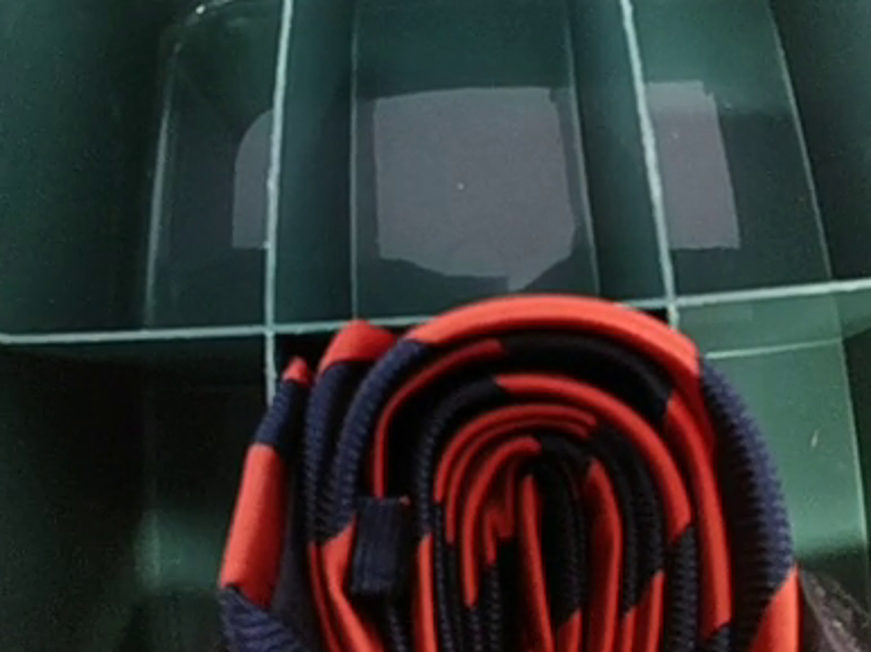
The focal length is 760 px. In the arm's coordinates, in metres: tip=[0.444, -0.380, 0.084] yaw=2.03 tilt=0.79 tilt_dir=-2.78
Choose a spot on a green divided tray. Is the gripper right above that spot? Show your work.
Green divided tray: at (405, 16)
Going straight down, the gripper lands at: (552, 616)
Offset right in the picture ≈ -0.035 m
Offset up in the picture ≈ 0.140 m
Picture right, in the arm's axes = (cos(yaw), sin(yaw)) = (cos(2.03), sin(2.03)) = (-0.443, 0.896)
Picture up, in the arm's axes = (-sin(yaw), cos(yaw)) = (-0.896, -0.443)
Move = offset right × picture right + offset up × picture up = -0.035 × (-0.443, 0.896) + 0.140 × (-0.896, -0.443) = (-0.110, -0.093) m
Goal = tip + move = (0.444, -0.380) + (-0.110, -0.093) = (0.334, -0.473) m
Length of the move = √((-0.110)² + (-0.093)²) = 0.144 m
Lined up (within 0.02 m)? 0.144 ≥ 0.02, so no
